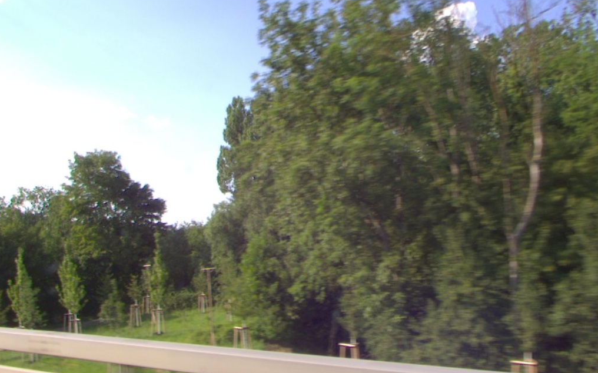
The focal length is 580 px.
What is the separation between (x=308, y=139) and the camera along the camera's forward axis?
22598mm

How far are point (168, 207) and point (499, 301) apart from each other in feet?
164

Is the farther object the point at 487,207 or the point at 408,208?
the point at 408,208

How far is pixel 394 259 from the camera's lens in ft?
88.7

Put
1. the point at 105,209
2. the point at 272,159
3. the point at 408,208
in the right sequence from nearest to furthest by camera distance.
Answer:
the point at 272,159
the point at 408,208
the point at 105,209

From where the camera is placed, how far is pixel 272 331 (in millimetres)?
33288

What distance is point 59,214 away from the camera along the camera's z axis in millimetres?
62957

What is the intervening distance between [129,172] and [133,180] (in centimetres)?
118

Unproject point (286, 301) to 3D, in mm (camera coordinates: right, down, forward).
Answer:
(-798, 6961, 35757)

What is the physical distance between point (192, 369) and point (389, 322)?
34.7 feet

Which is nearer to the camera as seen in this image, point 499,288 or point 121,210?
point 499,288

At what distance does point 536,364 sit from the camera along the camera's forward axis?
17.2 meters

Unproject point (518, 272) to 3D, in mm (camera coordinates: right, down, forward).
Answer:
(7992, 2985, 20547)

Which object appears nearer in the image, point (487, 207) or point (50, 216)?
point (487, 207)

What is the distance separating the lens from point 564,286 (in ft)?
61.4

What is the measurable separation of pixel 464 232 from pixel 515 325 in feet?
13.4

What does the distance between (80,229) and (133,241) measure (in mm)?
5705

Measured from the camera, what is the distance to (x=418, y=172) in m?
31.2

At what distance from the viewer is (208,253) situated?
60917 millimetres

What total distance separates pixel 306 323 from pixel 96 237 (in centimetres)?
2755

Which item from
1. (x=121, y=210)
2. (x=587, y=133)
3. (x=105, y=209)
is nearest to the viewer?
(x=587, y=133)

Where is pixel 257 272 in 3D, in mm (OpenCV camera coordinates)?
(-2673, 5327, 36988)

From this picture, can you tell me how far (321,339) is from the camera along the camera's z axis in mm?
40142
